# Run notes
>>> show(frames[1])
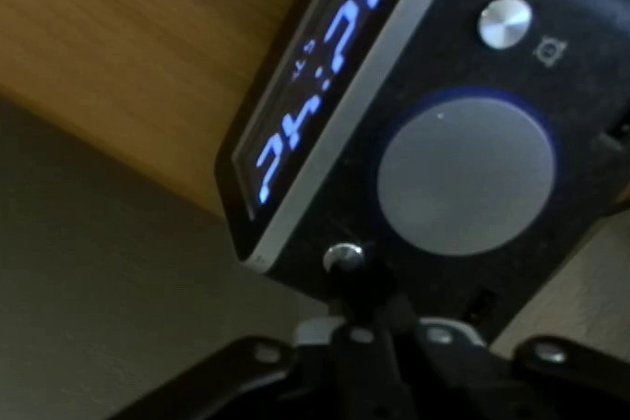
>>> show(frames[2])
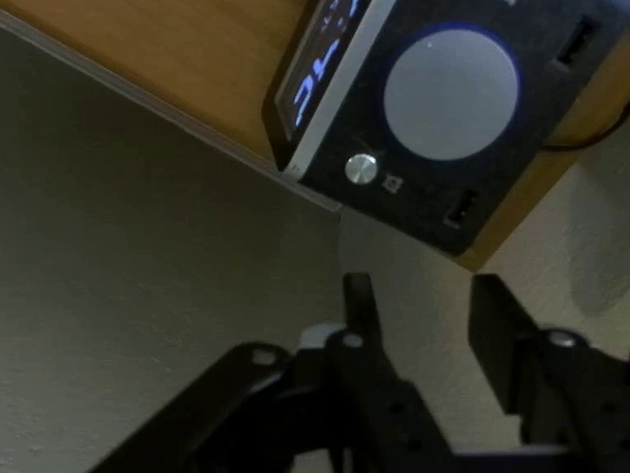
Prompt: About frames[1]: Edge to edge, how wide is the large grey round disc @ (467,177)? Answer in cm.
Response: ~4 cm

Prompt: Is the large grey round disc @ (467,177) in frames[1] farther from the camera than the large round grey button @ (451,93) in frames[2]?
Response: no

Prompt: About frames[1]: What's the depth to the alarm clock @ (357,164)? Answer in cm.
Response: ~16 cm

